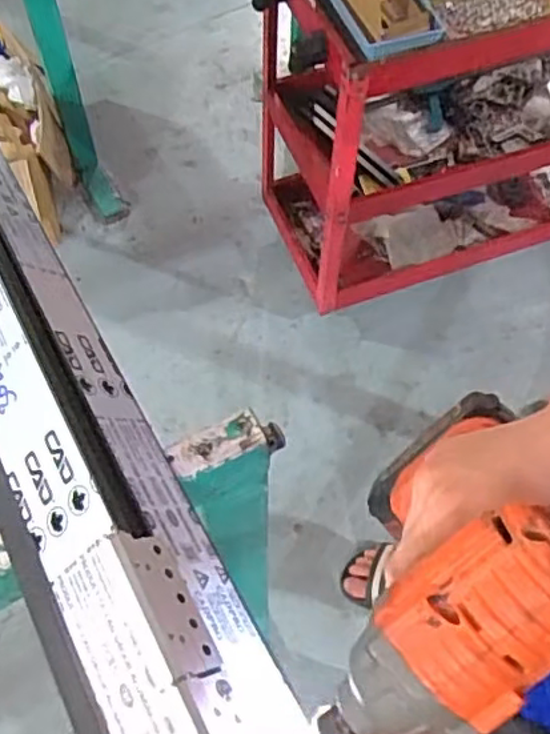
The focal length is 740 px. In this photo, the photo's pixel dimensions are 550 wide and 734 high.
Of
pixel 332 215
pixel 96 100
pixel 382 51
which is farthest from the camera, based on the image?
pixel 96 100

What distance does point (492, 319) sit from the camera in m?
1.620

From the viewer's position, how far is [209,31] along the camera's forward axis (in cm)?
227.4

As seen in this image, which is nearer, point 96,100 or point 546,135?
point 546,135

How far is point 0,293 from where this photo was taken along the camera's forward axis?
1.645ft

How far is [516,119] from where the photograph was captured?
1.449 meters

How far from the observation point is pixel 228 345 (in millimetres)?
1597

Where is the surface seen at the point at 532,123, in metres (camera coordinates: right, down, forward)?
(0.494, -0.472, 1.439)

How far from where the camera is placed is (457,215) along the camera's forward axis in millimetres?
1651

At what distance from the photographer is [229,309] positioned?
5.426ft

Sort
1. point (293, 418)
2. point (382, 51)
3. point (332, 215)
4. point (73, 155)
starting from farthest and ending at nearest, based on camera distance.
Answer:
point (73, 155)
point (293, 418)
point (332, 215)
point (382, 51)

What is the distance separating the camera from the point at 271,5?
118.9 cm

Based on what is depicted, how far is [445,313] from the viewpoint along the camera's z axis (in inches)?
63.62

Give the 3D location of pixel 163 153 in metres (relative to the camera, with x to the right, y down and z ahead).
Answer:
(-0.300, -0.572, 1.934)

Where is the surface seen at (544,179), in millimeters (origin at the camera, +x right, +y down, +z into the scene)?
(613, -432, 1716)

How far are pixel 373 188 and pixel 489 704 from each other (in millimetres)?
1156

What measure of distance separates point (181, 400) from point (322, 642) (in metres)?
0.540

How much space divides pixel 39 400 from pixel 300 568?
0.984m

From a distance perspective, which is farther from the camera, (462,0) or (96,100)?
(96,100)

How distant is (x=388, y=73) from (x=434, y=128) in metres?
0.445

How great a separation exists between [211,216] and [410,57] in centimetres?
83.0

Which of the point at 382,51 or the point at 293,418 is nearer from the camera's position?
the point at 382,51

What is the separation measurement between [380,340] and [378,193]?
39.8 centimetres
